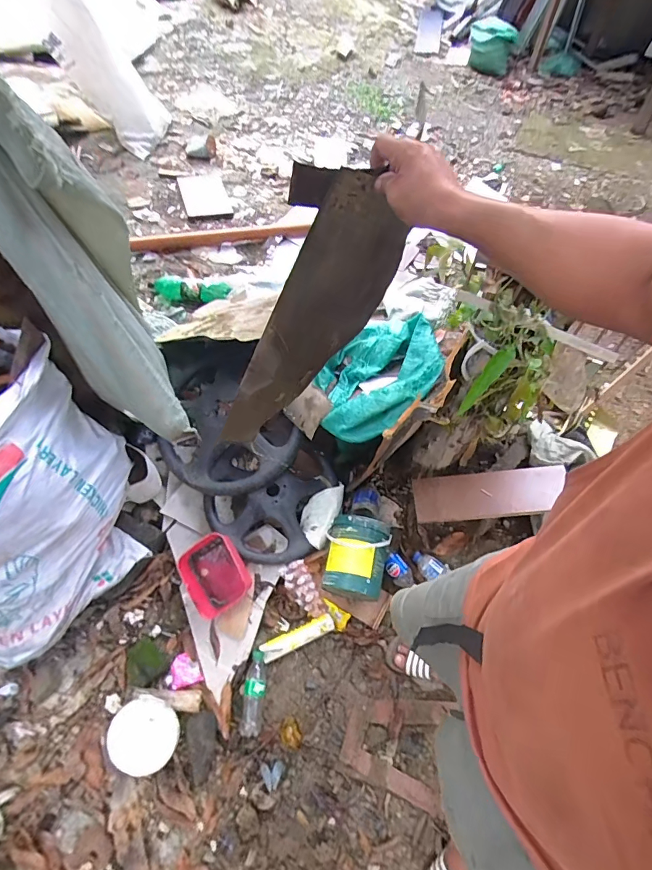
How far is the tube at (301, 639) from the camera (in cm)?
123.5
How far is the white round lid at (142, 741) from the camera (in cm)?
111.4
